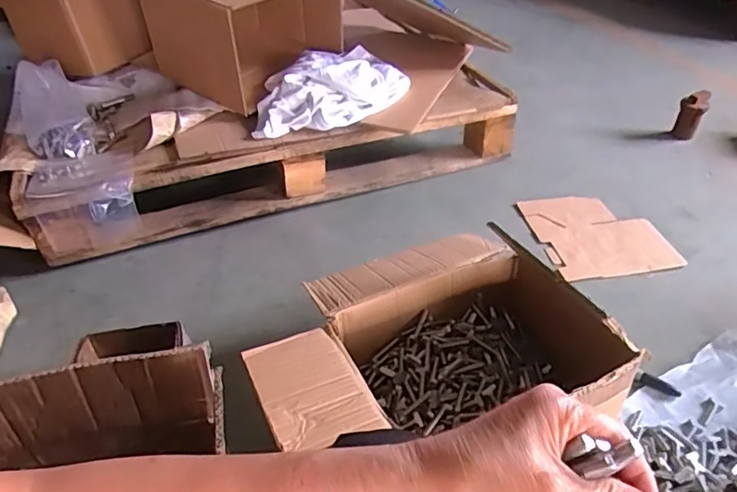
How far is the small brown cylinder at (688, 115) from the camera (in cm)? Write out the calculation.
Endpoints: (700, 90), (683, 140)
Actual span ≈ 14.3 cm
Span in the image = sqrt((700 - 683)^2 + (140 - 90)^2) = 53 px
Focal length ≈ 520 px
Depth = focal length * actual span / span in the image = 520 * 14.3 / 53 = 140.3 cm
